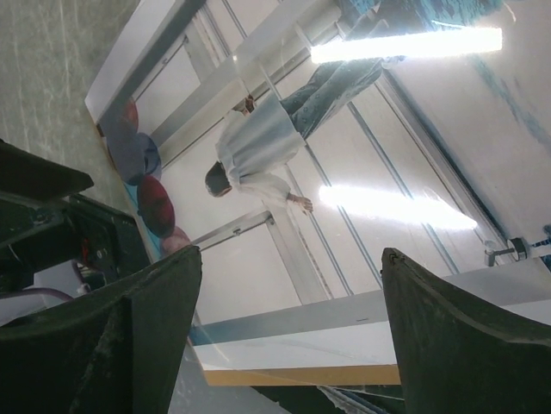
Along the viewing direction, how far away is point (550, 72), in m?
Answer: 0.132 m
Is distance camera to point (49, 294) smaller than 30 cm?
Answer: nope
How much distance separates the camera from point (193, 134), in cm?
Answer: 28.9 cm
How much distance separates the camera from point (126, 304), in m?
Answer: 0.090 m
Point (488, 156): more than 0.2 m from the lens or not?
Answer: nope
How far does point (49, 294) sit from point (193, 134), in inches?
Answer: 11.6 in
